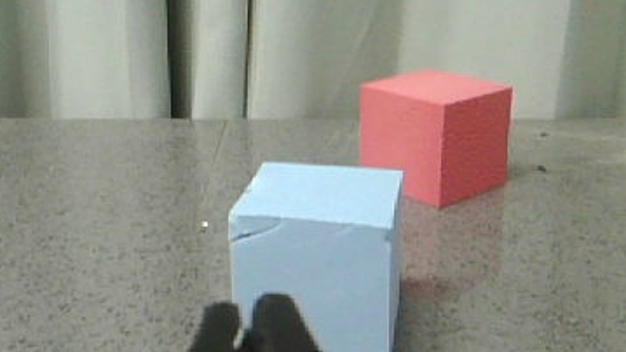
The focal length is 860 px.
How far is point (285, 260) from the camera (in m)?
0.318
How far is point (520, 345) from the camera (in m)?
0.339
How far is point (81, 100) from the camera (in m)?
0.671
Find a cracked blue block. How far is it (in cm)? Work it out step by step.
Pixel: (313, 227)
Edge pixels: (230, 263), (399, 273)
Size in pixels = sqrt((399 - 230)^2 + (273 - 263)^2) = 169 px
Physical size ≈ 6.3 cm
Distance = focal length * physical size / size in pixels = 860 * 6.3 / 169 = 32.1 cm
